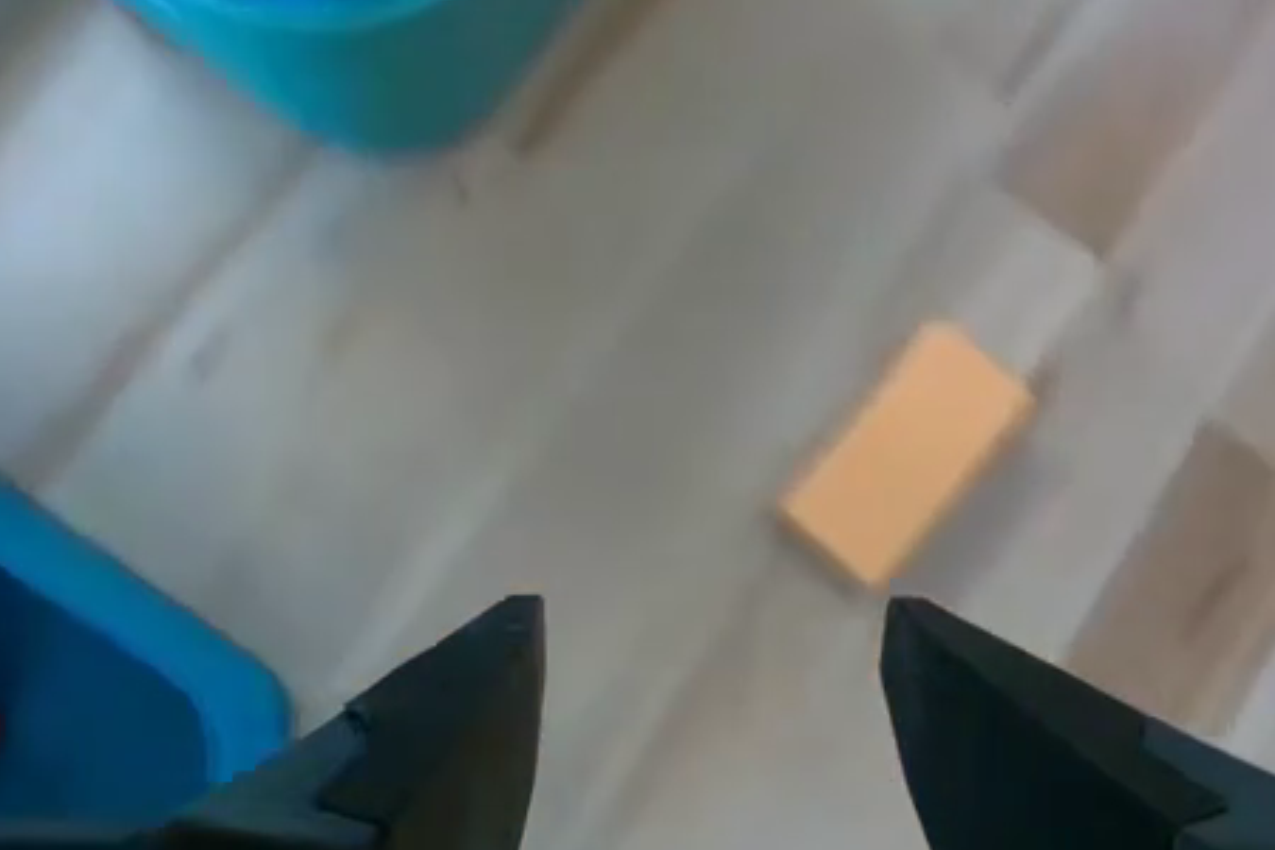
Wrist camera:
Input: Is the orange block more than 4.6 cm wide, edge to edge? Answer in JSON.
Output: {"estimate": false}
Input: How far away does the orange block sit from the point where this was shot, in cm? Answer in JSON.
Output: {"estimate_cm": 21.2}
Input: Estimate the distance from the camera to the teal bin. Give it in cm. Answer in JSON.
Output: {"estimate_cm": 16.4}
